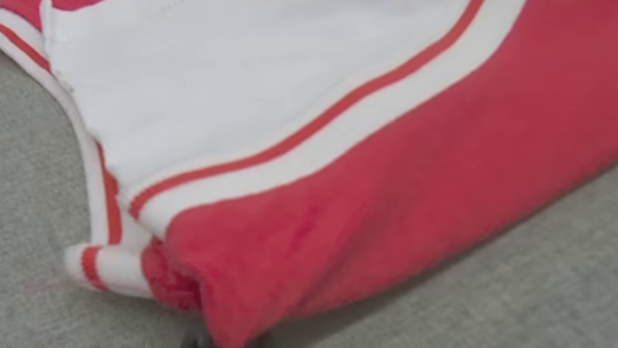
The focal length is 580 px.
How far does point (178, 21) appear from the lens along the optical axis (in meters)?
0.19

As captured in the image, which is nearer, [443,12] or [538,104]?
[538,104]

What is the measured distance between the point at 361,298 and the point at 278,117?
0.05 meters

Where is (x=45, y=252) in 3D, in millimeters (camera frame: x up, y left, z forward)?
(-17, 58, 120)

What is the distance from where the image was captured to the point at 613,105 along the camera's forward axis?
15.8 centimetres

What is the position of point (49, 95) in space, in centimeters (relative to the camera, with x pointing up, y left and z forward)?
(2.4, 7.8, 17.2)

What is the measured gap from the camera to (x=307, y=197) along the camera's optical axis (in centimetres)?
11.2

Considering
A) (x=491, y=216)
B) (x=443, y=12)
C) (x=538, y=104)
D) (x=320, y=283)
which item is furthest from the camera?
(x=443, y=12)

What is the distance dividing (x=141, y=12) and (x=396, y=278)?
128 mm

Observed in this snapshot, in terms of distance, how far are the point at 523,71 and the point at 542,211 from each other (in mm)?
38

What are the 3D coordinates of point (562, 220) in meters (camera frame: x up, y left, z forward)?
(-0.011, -0.057, 0.138)

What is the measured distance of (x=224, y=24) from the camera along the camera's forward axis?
184 mm

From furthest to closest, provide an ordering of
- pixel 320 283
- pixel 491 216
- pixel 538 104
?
pixel 538 104
pixel 491 216
pixel 320 283

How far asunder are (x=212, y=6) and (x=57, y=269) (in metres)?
0.11

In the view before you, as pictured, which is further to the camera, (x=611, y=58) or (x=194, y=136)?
(x=611, y=58)

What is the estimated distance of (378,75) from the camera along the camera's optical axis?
0.15 m

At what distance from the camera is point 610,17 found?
0.18 metres

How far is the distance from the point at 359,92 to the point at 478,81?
0.096 feet

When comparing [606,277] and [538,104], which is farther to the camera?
[538,104]

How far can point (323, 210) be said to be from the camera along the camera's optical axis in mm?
112

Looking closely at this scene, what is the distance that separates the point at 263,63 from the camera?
6.53 inches

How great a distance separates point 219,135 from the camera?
0.456 ft

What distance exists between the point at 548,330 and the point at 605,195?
0.153 ft
